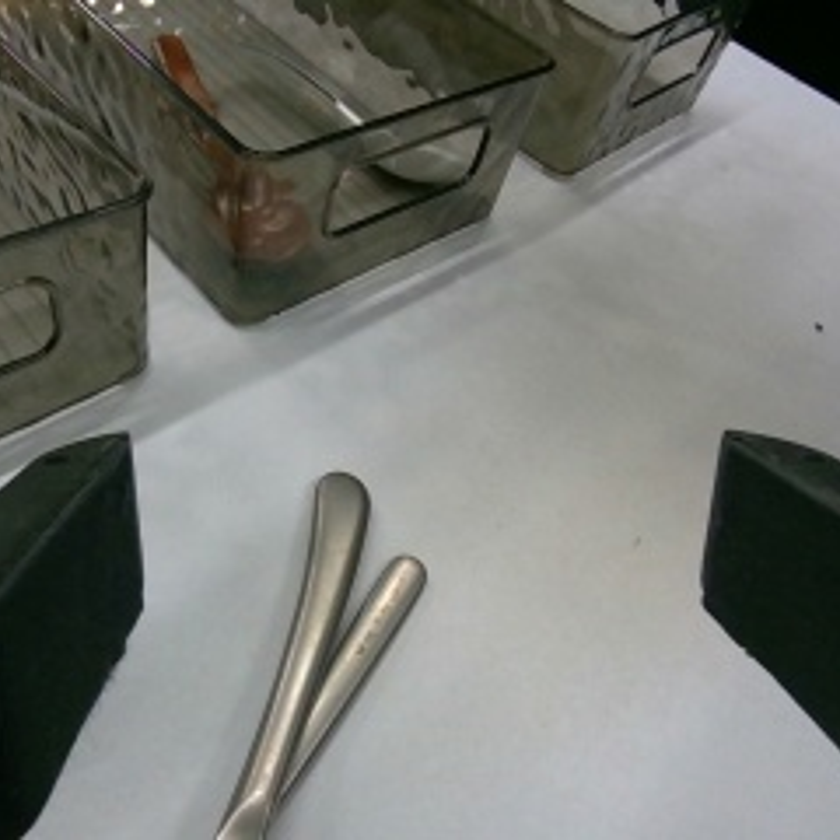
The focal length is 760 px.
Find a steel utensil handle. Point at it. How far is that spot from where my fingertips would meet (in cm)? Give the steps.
Where the fingertips would meet: at (428, 471), depth ≈ 11.4 cm
Steel utensil handle: at (383, 617), depth ≈ 22.8 cm
Ahead = object depth − fingertip depth = 22.8 − 11.4 = 11.4 cm
Right of the fingertips ≈ -0.4 cm
Down from the fingertips ≈ 5.1 cm
Distance = √(ahead² + right² + down²) = √(11.4² + (-0.4)² + 5.1²) = 12.5 cm
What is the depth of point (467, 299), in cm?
32.4
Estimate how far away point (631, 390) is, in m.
0.310
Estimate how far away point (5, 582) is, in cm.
6.5
